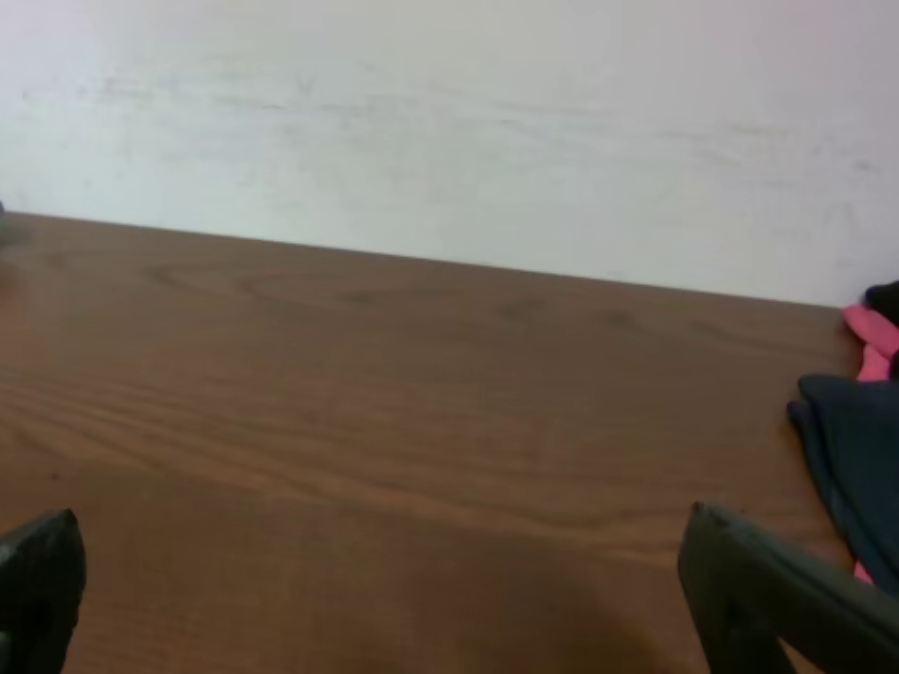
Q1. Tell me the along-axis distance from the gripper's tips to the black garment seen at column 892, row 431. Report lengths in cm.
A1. Approx. 24.6 centimetres

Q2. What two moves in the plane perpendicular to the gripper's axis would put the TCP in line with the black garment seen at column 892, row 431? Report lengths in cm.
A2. Right by 31.9 centimetres, then down by 13.9 centimetres

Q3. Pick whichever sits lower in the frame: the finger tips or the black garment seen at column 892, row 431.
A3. The finger tips

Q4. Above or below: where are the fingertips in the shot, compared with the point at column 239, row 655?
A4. Above

